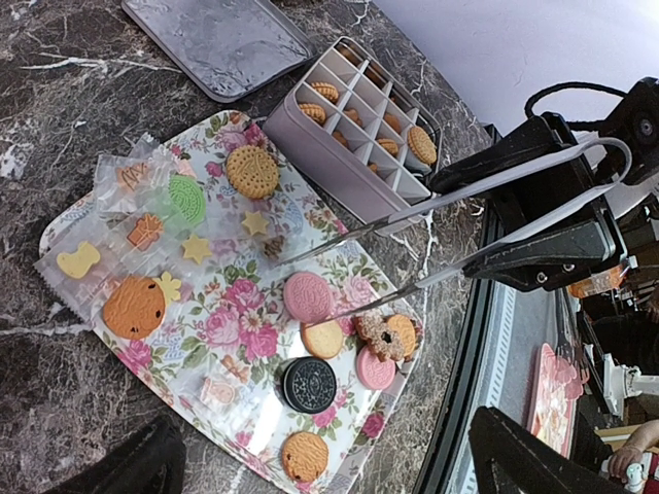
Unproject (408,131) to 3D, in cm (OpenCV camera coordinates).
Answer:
(9.9, -13.3, 37.7)

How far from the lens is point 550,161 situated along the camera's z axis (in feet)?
0.475

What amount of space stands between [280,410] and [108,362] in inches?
5.12

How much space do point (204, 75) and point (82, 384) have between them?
0.930 ft

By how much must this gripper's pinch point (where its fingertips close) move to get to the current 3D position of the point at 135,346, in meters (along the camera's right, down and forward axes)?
(-0.123, 0.010, 0.111)

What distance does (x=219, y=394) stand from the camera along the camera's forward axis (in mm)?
223

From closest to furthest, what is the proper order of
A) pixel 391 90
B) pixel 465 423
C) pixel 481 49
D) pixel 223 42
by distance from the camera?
pixel 223 42 → pixel 465 423 → pixel 391 90 → pixel 481 49

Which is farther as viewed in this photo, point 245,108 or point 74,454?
point 245,108

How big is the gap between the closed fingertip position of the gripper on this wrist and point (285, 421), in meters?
0.176

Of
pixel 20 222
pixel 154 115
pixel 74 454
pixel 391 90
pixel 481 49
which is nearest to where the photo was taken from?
pixel 74 454

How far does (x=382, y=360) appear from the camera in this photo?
299mm

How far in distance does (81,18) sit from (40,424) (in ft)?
1.137

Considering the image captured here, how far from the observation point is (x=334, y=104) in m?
0.340

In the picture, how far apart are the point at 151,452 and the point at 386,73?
0.441 m

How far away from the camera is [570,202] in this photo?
0.146 m

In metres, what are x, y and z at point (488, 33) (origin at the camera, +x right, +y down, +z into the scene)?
(0.356, -0.457, 0.597)

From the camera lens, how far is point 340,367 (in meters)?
0.293

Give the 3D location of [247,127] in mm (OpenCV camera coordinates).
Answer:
(-66, -109, 301)

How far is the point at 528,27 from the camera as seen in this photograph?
0.551 metres

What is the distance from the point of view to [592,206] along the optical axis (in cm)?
14.7

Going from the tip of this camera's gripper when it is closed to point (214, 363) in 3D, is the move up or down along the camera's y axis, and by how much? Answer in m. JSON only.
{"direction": "down", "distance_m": 0.026}

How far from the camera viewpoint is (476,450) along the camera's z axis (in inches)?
3.42

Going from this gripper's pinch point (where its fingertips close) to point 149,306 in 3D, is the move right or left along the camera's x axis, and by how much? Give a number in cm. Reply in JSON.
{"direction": "left", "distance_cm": 11.3}

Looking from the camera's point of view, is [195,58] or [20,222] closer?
[20,222]

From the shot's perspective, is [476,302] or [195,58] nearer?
[195,58]

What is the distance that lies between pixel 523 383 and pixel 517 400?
0.126ft

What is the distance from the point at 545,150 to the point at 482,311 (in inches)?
13.73
